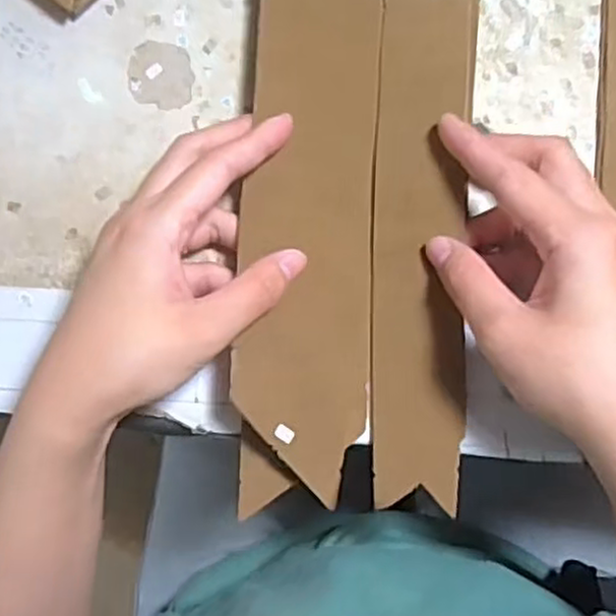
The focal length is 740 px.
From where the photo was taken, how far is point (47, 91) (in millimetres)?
345

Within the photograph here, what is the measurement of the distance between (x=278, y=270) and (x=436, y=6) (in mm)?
145

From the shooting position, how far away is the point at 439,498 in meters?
0.315

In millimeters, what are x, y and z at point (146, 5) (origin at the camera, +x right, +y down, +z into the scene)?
(-77, -142, 350)

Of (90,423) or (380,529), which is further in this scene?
(380,529)

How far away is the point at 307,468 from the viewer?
0.313 meters

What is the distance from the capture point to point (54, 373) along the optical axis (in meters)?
0.270

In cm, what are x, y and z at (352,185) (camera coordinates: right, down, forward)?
(1.9, -5.3, 32.5)

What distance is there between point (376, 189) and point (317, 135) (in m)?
0.035

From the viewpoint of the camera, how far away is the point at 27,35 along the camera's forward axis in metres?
0.352

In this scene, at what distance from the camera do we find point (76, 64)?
348mm

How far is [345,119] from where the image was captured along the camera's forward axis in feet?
1.075

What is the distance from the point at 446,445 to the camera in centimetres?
31.4

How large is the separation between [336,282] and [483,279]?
0.200ft

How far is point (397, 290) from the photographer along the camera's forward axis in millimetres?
317

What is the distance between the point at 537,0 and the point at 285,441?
227mm

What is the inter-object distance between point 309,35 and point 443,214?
100mm

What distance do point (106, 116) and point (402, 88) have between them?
0.446 feet

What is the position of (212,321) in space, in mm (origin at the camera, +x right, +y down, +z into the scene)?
(-37, 5, 279)
